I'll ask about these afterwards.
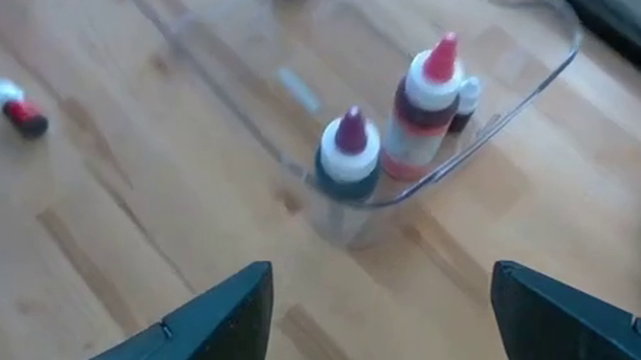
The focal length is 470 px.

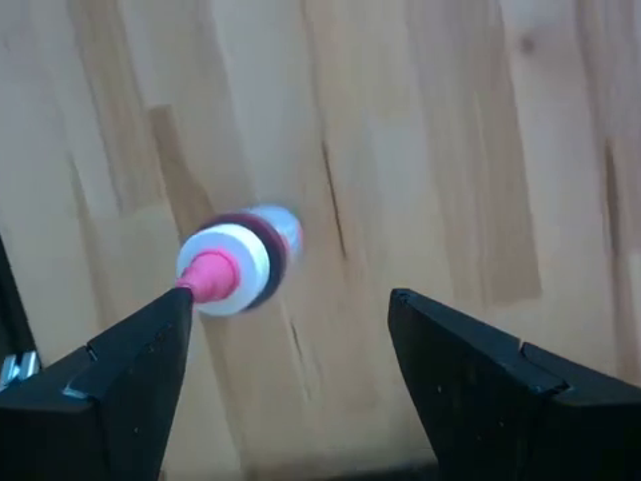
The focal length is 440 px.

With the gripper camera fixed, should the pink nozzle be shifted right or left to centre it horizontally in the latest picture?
right
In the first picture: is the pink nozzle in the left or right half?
right
